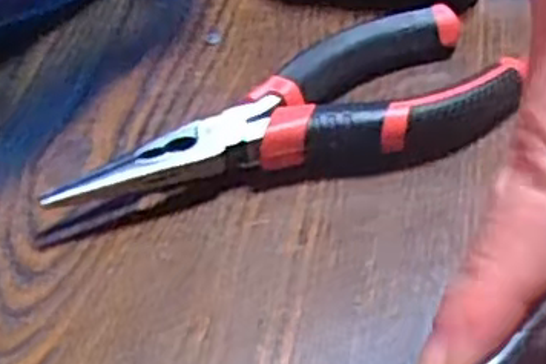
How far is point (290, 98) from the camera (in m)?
0.280
